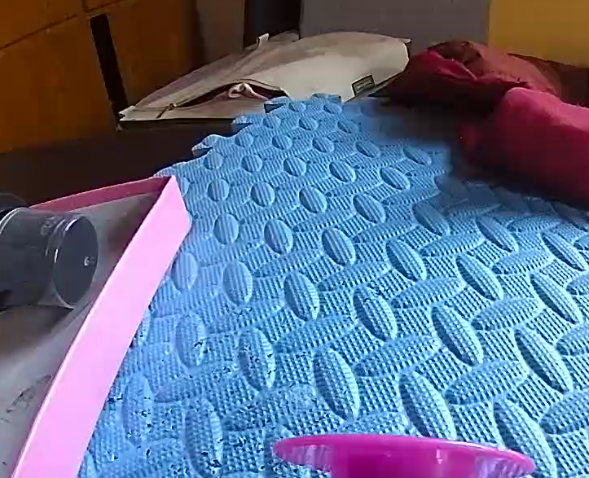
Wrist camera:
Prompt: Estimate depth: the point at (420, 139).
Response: The depth is 31.7 centimetres.

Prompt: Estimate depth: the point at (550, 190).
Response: The depth is 23.6 centimetres.

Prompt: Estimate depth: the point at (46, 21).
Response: The depth is 97.5 centimetres.

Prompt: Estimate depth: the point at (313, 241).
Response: The depth is 23.0 centimetres.

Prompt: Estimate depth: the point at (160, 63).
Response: The depth is 129.3 centimetres.

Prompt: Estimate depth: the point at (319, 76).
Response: The depth is 58.0 centimetres.

